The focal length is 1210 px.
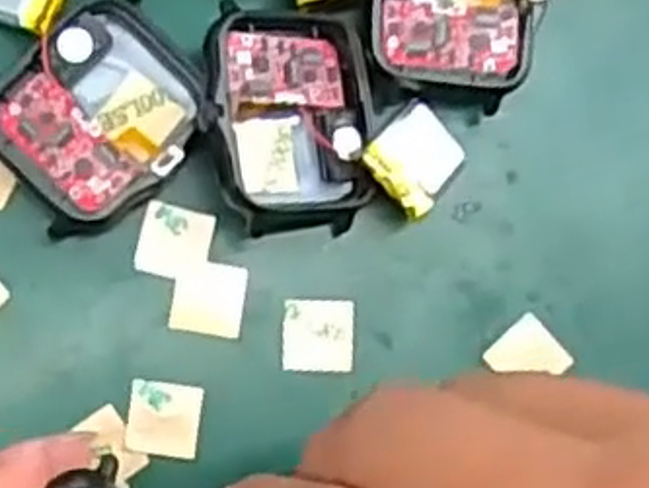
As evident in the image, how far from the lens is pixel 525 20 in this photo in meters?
0.28

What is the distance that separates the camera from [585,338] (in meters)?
0.28

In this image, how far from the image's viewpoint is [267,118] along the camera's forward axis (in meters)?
0.26

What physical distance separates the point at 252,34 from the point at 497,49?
56 mm

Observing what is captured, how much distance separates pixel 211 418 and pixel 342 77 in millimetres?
80

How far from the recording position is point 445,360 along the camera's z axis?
0.27 meters

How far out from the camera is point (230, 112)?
0.819 ft

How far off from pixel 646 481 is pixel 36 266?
0.14 meters

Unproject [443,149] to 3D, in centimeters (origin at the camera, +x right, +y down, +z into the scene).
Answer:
(2.6, -2.0, 27.1)

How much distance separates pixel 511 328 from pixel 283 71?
0.08m

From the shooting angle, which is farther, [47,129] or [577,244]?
[577,244]

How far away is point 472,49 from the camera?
27.5 cm

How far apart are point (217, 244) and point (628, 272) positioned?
0.308 ft

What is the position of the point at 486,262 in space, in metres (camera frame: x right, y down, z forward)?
(0.036, 0.004, 0.277)

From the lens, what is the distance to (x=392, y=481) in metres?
0.19

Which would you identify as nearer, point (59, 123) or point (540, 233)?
point (59, 123)

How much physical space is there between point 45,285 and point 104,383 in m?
0.02

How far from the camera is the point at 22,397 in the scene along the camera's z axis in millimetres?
248

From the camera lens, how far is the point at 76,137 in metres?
0.25

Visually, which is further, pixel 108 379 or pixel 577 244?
pixel 577 244

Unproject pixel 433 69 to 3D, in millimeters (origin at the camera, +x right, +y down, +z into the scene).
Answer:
(23, -38, 273)
